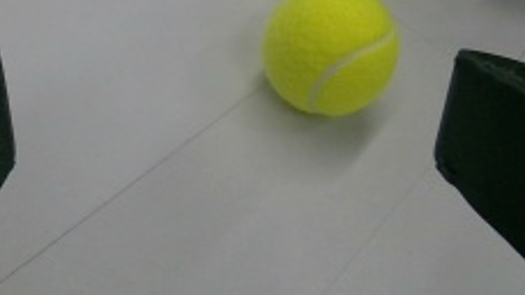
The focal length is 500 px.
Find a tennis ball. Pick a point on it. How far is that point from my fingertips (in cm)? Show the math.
Where the fingertips would meet: pixel (215, 96), depth ≈ 10.8 cm
Tennis ball: pixel (330, 42), depth ≈ 22.3 cm
Forward = object depth - fingertip depth = 22.3 - 10.8 = 11.5 cm
Right of the fingertips ≈ 5.6 cm
Down from the fingertips ≈ -2.9 cm
Straight-line distance = √(forward² + right² + down²) = √(11.5² + 5.6² + (-2.9)²) = 13.1 cm
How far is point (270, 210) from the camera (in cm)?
23.1
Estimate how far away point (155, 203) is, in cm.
22.5
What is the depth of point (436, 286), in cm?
21.9
